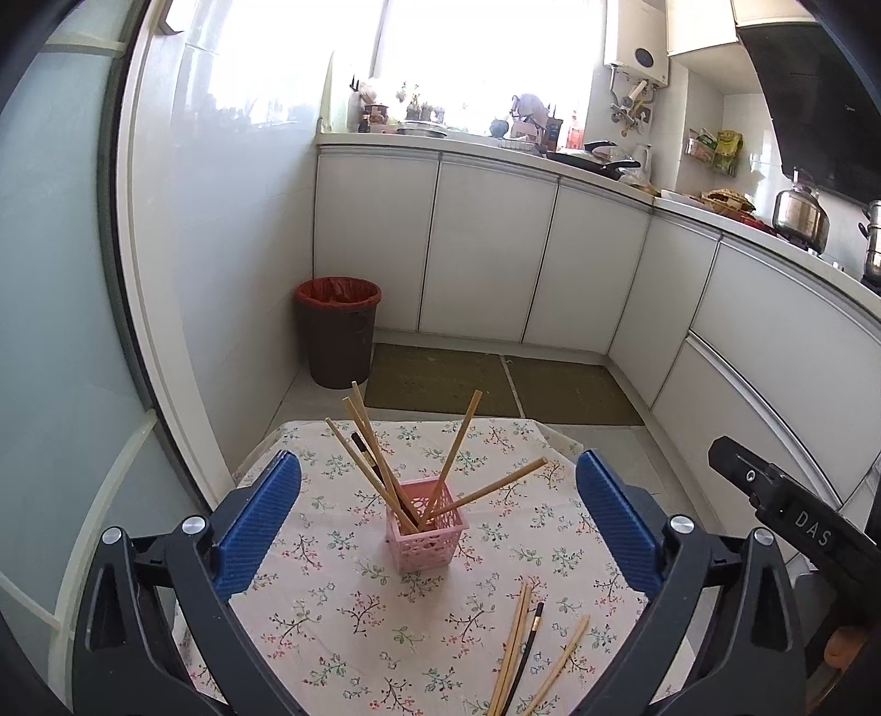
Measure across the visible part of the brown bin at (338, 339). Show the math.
True size ≈ 36.9 cm
Edge pixels: (323, 386), (340, 276)
Size in the image = sqrt((340 - 323)^2 + (386 - 276)^2) = 111 px
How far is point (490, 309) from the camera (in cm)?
123.3
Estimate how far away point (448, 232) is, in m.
1.07
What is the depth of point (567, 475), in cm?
51.7
